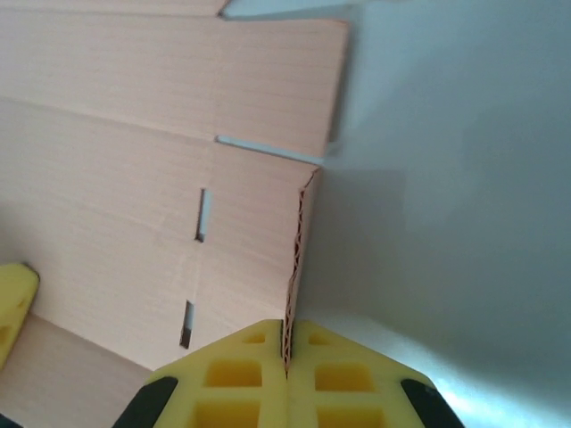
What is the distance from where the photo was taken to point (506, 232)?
80 millimetres

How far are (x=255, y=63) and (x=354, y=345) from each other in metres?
0.085

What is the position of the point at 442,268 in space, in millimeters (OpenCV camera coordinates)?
(40, 14, 88)

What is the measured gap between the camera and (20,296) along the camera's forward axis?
15.8 cm

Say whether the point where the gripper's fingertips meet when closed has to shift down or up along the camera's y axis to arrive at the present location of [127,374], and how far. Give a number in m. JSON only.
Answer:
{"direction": "down", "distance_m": 0.037}

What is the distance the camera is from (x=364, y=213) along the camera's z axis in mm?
97

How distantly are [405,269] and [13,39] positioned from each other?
212 mm

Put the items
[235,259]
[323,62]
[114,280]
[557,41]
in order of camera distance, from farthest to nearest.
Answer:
[114,280]
[235,259]
[323,62]
[557,41]

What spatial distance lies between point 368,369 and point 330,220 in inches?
1.78

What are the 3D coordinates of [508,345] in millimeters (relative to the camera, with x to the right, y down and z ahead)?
(54, 31, 83)

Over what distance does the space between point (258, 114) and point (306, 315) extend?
2.58 inches

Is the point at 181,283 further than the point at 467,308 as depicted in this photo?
Yes

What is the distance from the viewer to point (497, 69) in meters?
0.076

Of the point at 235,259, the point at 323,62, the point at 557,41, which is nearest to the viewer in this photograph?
the point at 557,41

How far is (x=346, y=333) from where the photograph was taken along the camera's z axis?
0.346 ft

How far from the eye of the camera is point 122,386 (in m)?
0.152

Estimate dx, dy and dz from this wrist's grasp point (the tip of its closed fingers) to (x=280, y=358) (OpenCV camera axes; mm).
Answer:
(-2, -4, -23)

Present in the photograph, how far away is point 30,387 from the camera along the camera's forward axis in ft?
0.546

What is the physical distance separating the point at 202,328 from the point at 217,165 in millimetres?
63

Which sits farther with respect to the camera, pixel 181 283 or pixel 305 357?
pixel 181 283

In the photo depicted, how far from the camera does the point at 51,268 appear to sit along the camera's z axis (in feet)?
0.549

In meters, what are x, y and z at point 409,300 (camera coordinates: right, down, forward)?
(0.034, 0.023, 0.094)

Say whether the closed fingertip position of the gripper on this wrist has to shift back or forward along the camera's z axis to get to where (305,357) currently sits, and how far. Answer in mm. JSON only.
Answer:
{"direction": "back", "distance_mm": 22}

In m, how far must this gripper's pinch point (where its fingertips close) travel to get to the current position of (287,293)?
0.016

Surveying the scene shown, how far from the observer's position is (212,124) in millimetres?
120

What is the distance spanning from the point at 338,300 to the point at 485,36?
0.077 metres

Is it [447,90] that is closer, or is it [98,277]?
[447,90]
